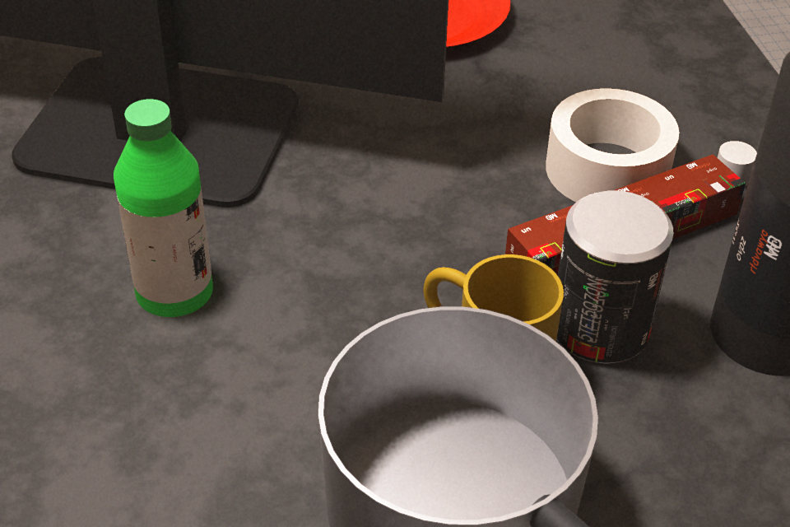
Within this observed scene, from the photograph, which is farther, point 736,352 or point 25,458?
point 736,352

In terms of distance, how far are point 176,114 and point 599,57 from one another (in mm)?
416

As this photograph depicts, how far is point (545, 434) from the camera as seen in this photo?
0.839 m

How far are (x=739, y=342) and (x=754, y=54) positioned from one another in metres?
0.410

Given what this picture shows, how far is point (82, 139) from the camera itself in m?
1.066

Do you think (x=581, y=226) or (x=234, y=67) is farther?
(x=234, y=67)

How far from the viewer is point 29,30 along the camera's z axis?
1.042 meters

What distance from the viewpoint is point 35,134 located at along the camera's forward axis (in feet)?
3.511

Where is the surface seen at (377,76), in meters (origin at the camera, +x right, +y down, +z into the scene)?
(-0.014, -0.151, 0.991)

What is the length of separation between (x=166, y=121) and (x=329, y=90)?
331 mm

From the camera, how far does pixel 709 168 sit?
1011 millimetres

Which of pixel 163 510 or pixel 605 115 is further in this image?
pixel 605 115

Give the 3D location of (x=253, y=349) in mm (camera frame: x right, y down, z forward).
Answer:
(-105, 63, 907)

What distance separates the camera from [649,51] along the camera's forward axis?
3.922 feet

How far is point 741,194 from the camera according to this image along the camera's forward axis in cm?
100.8

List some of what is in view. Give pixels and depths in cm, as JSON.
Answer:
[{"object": "monitor", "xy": [214, 104], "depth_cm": 110.6}]

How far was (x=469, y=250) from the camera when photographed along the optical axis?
98.7 centimetres

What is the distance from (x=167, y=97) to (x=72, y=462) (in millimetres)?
335
